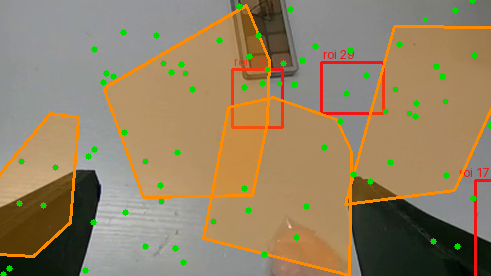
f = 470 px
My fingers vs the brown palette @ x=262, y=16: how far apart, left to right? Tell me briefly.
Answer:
2.6 cm to the right, approximately.
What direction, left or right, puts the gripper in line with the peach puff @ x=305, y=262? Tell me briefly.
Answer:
Pretty sure it's right.
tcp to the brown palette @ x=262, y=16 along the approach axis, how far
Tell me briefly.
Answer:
About 29.4 cm, forward only.
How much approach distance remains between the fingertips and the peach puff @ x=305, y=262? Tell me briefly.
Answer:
The peach puff @ x=305, y=262: 8.4 cm.
